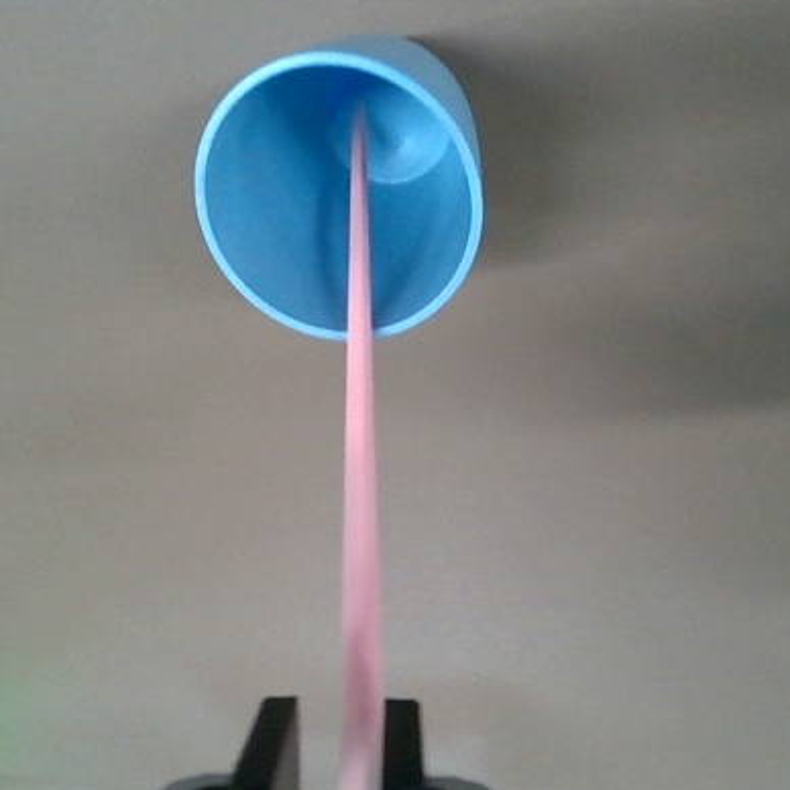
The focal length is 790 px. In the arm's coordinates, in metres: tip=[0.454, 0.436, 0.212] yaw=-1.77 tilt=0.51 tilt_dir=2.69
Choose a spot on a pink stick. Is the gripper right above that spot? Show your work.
Pink stick: pixel (361, 558)
Where the gripper would land: (343, 748)
Offset right in the image ≈ -0.001 m
Offset up in the image ≈ 0.021 m
Image right, in the arm's axes = (cos(yaw), sin(yaw)) = (cos(-1.77), sin(-1.77)) = (-0.198, -0.980)
Image up, in the arm's axes = (-sin(yaw), cos(yaw)) = (0.980, -0.198)
Move = offset right * image right + offset up * image up = -0.001 * (-0.198, -0.980) + 0.021 * (0.980, -0.198) = (0.021, -0.003) m
Goal = tip + move = (0.454, 0.436) + (0.021, -0.003) = (0.475, 0.433) m
Length of the move = sqrt(0.021^2 + (-0.003)^2) = 0.021 m
Lined up (within 0.02 m)? 0.021 >= 0.02, so no
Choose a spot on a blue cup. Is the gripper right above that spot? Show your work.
Blue cup: pixel (275, 143)
Where the gripper would land: (343, 748)
Offset right in the image ≈ -0.047 m
Offset up in the image ≈ 0.082 m
Image right, in the arm's axes = (cos(yaw), sin(yaw)) = (cos(-1.77), sin(-1.77)) = (-0.198, -0.980)
Image up, in the arm's axes = (-sin(yaw), cos(yaw)) = (0.980, -0.198)
Move = offset right * image right + offset up * image up = -0.047 * (-0.198, -0.980) + 0.082 * (0.980, -0.198) = (0.090, 0.030) m
Goal = tip + move = (0.454, 0.436) + (0.090, 0.030) = (0.544, 0.466) m
Length of the move = sqrt(0.090^2 + 0.030^2) = 0.095 m
Lined up (within 0.02 m)? 0.095 >= 0.02, so no
